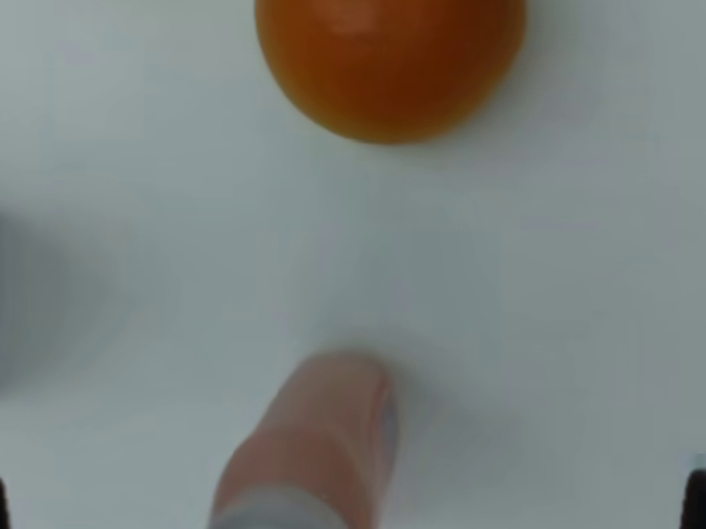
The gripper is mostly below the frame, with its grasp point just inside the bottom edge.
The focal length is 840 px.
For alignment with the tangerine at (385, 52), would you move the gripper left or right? Pretty sure it's right.
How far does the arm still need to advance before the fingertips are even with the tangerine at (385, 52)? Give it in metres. 0.101 metres in the pointing direction.
